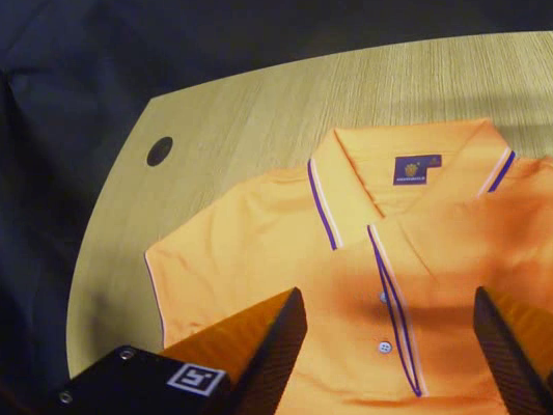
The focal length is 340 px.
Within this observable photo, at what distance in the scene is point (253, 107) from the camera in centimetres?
41.1

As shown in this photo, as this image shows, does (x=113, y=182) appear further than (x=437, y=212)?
Yes

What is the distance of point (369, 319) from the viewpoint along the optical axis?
0.734ft

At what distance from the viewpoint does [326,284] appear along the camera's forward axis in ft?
0.837

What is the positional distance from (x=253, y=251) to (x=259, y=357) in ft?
0.686

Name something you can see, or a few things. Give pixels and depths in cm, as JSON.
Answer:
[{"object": "orange polo shirt", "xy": [432, 410], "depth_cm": 17.1}]

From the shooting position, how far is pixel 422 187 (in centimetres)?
23.9

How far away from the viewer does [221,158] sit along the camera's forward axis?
0.397 metres

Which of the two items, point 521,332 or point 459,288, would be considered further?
point 459,288

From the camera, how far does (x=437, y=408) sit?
170 millimetres

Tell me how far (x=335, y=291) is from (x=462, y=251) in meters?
0.100

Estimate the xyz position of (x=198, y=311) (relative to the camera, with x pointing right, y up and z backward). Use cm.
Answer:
(-8.5, -12.0, -32.5)

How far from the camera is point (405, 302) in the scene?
0.213 metres

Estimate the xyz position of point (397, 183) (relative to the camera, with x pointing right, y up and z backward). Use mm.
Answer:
(96, 21, -253)

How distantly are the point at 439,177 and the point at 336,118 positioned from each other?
14.2 cm

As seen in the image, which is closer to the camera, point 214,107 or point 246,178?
point 246,178

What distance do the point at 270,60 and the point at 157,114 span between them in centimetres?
24.4

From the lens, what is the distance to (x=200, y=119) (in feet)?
1.517
